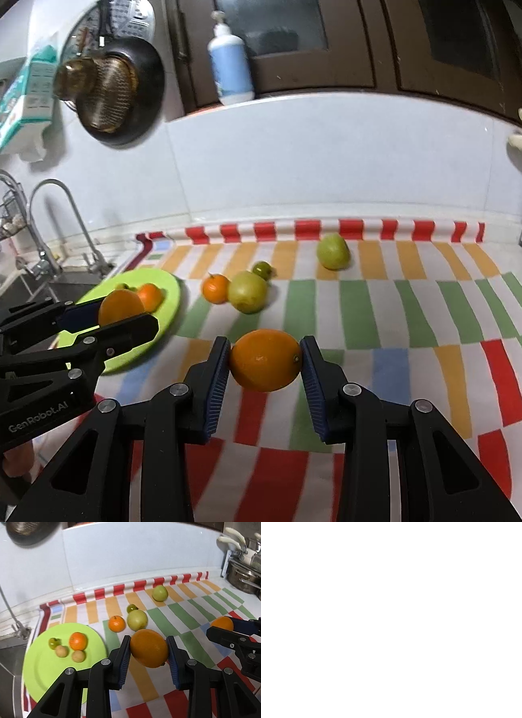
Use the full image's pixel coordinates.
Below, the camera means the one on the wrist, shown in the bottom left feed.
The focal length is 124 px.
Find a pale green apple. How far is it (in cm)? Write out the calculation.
Position in the image: (137, 619)
Edges: (127, 623), (147, 616)
Span in pixels = √((147 - 127)² + (623 - 616)²) = 21 px
Real span ≈ 4.9 cm
Depth = focal length · real span / span in pixels = 124 · 4.9 / 21 = 28.9 cm
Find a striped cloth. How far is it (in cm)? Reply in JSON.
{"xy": [190, 615], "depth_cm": 34.2}
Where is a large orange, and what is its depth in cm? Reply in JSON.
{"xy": [148, 648], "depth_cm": 9.8}
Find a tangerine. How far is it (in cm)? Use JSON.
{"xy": [116, 623], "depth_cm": 27.3}
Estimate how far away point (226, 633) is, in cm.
11.5
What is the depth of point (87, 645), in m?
0.24
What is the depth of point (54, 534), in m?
0.23
